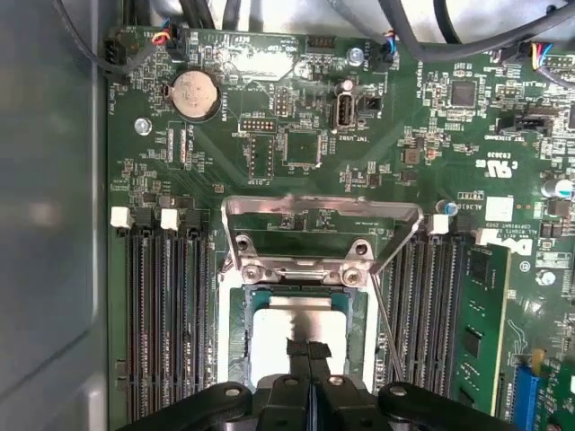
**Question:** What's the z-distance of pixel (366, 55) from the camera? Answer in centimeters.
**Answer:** 16.2 cm.

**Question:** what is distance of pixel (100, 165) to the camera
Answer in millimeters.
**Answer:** 159 mm.

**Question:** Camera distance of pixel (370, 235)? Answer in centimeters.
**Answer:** 17.0 cm.

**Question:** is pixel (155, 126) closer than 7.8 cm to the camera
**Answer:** No.

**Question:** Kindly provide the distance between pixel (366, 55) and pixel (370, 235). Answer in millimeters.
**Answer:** 83 mm.

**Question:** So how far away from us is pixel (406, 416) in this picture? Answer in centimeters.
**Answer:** 10.0 cm.

